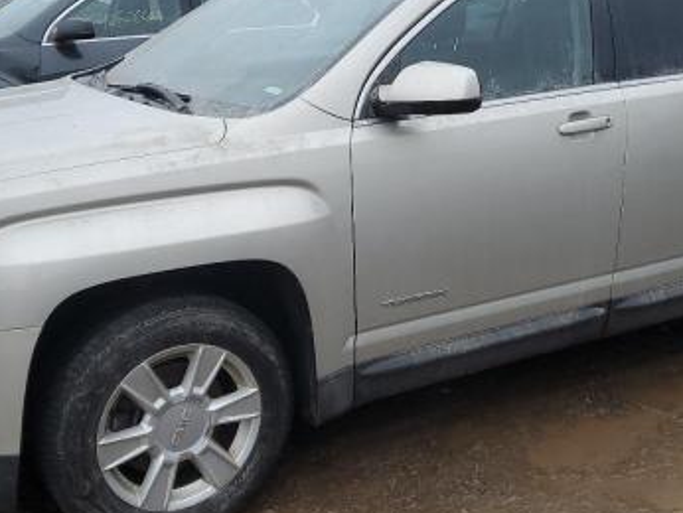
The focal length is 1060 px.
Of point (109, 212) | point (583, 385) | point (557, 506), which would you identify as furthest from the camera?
point (583, 385)

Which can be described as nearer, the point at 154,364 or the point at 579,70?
the point at 154,364

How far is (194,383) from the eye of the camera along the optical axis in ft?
10.8

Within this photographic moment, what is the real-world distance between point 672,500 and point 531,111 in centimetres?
145

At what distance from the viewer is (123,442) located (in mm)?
3205

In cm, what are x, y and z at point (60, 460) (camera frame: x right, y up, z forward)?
(-81, -59, 309)

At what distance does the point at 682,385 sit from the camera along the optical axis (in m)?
4.68

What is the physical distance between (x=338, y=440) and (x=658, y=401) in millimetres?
1401

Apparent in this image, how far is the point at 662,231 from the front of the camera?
4258 mm

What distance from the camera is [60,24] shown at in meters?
7.93

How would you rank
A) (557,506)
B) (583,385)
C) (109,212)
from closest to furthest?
(109,212) < (557,506) < (583,385)

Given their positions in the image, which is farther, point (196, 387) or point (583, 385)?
point (583, 385)

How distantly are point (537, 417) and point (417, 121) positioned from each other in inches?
57.5

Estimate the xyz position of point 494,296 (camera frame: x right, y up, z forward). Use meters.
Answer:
(0.56, -0.15, 3.86)

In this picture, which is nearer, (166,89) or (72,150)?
(72,150)

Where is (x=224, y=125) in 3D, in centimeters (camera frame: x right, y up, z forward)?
(-37, 41, 334)

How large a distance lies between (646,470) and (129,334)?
197cm

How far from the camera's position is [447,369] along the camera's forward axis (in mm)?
3801

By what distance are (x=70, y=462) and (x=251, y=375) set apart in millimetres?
621

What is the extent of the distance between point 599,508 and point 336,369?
1011mm

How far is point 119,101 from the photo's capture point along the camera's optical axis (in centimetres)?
373

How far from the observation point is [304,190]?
11.0 feet

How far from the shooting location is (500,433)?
165 inches
